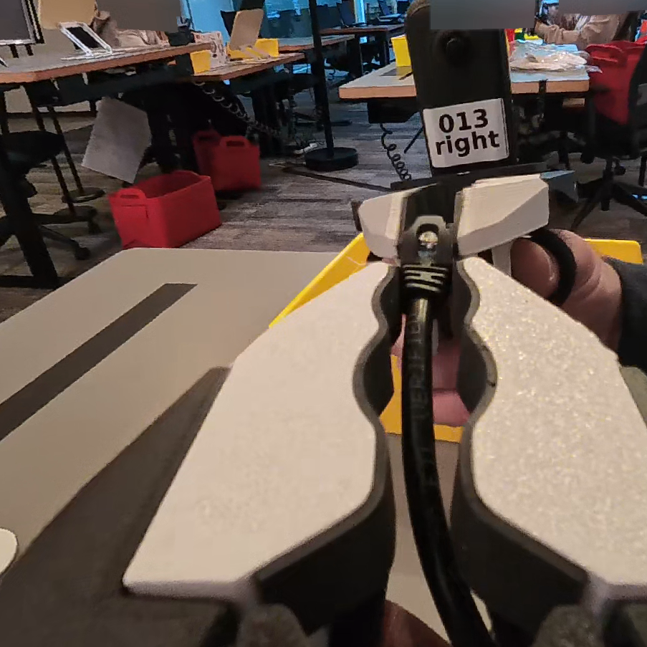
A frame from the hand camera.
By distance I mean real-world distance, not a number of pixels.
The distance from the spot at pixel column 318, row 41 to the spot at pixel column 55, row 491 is 386.6 centimeters.
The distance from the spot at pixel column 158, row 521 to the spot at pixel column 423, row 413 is 5.9 centimeters.
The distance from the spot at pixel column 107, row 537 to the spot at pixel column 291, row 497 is 2.1 centimeters.
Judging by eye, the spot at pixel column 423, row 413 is 11.8 centimeters from the camera.
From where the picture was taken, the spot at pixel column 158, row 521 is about 7.5 centimeters away.
